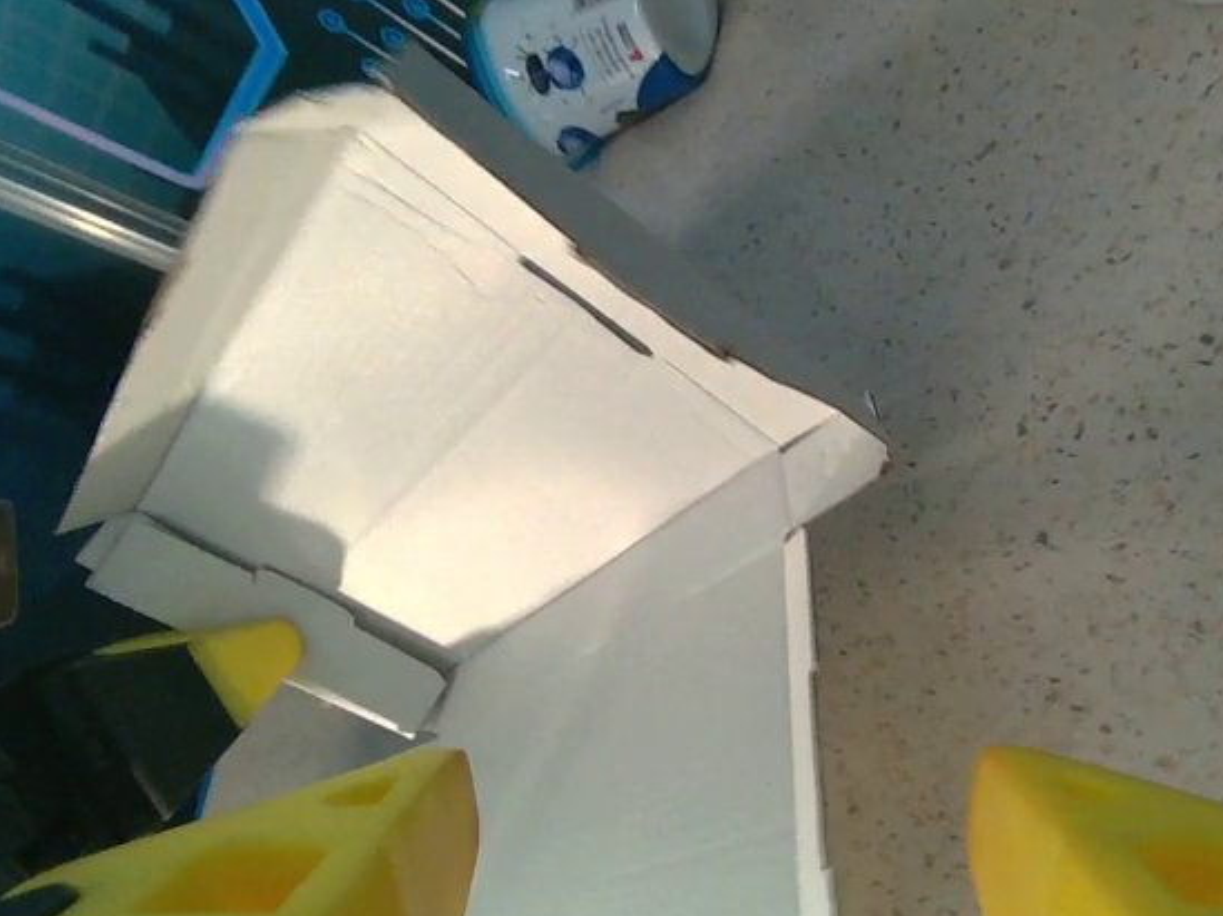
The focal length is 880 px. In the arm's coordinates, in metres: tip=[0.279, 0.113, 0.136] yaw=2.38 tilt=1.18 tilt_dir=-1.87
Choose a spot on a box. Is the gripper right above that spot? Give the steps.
Box: pixel (433, 417)
Going straight down, the gripper lands at: (1205, 866)
Error right in the picture ≈ -0.138 m
Error up in the picture ≈ 0.121 m
Picture right, in the arm's axes = (cos(yaw), sin(yaw)) = (cos(2.38), sin(2.38)) = (-0.724, 0.690)
Picture up, in the arm's axes = (-sin(yaw), cos(yaw)) = (-0.690, -0.724)
Move = error right × picture right + error up × picture up = -0.138 × (-0.724, 0.690) + 0.121 × (-0.690, -0.724) = (0.016, -0.183) m
Target = tip + move = (0.279, 0.113) + (0.016, -0.183) = (0.295, -0.070) m
Distance to move = √(0.016² + (-0.183)²) = 0.184 m
Lined up (within 0.02 m)? 0.184 ≥ 0.02, so no
